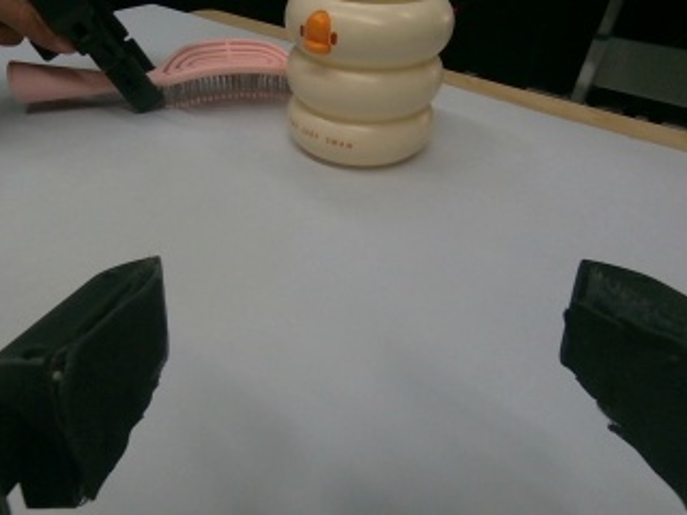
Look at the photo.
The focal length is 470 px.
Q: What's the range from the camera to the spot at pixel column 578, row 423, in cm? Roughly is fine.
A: 18
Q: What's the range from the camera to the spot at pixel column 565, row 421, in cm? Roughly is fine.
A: 18
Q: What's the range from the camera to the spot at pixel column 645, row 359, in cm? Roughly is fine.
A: 7
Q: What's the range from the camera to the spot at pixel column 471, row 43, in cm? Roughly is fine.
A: 190
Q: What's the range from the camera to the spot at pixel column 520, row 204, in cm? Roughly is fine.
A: 29
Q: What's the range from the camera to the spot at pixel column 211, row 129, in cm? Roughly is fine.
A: 34
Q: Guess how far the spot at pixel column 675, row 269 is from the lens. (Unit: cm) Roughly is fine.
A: 25
